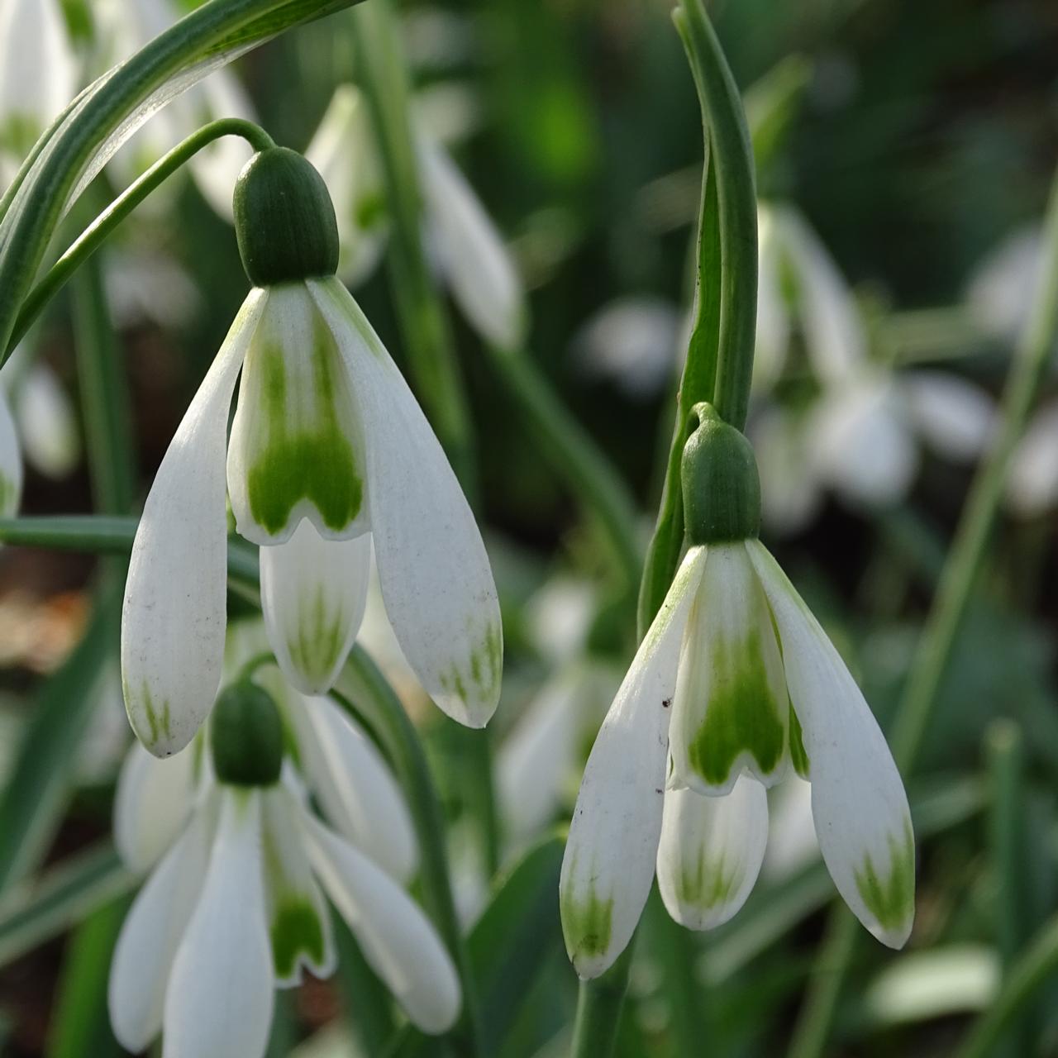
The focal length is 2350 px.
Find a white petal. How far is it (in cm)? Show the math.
Pixel: (182, 567)
Edges: (154, 751), (255, 291)
Size in pixels = sqrt((255 - 154)**2 + (751 - 291)**2) = 471 px
Actual size ~ 2.6 cm
Distance = focal length * actual size / size in pixels = 2350 * 2.6 / 471 = 13.0 cm
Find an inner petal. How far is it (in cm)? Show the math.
Pixel: (295, 430)
Edges: (291, 283), (291, 533)
Size in pixels = 533 - 283 = 250 px
Actual size ~ 1.4 cm
Distance = focal length * actual size / size in pixels = 2350 * 1.4 / 250 = 13.2 cm
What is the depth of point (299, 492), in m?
0.131
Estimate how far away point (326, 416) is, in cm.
13.2
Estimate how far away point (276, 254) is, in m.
0.132
